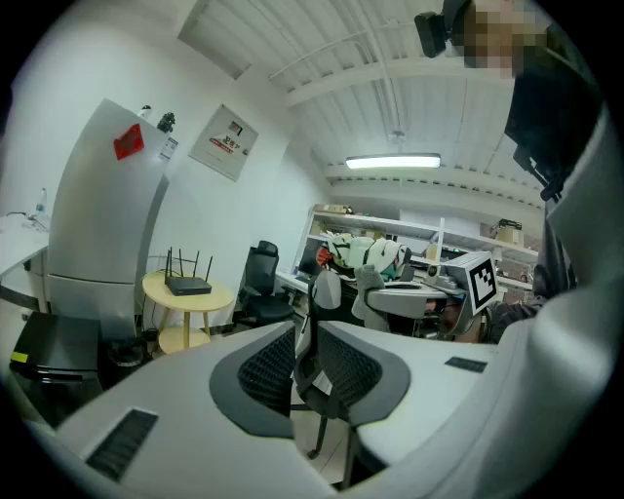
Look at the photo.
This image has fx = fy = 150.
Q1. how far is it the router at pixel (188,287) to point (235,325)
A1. 1.10 m

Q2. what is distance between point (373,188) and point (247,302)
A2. 3.14 m

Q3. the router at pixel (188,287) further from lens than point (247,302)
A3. No

